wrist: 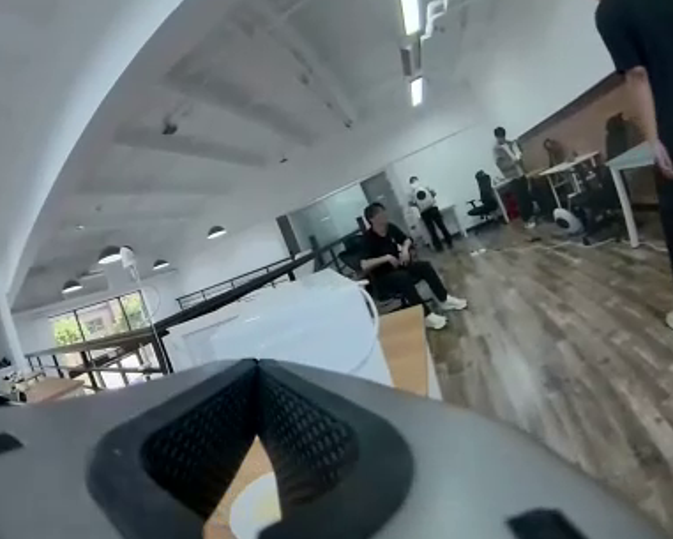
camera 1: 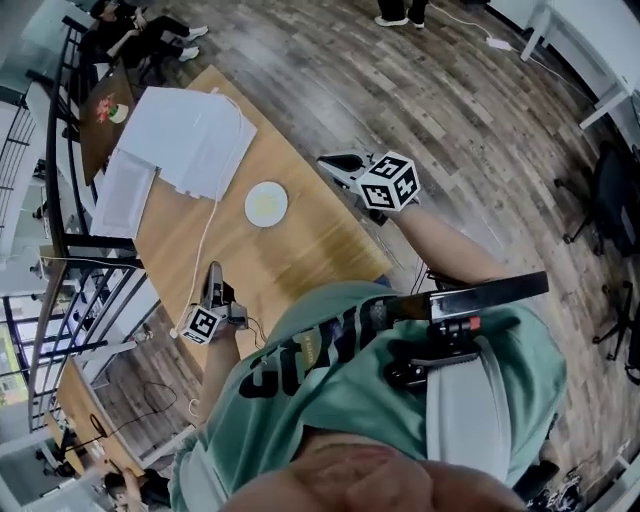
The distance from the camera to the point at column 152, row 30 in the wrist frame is sixty-six centimetres.
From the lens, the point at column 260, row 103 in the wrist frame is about three hundred eighty-seven centimetres away.
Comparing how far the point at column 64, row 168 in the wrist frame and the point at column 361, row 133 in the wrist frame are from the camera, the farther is the point at column 361, row 133 in the wrist frame.
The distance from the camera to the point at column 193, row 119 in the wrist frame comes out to three hundred fifty-one centimetres.
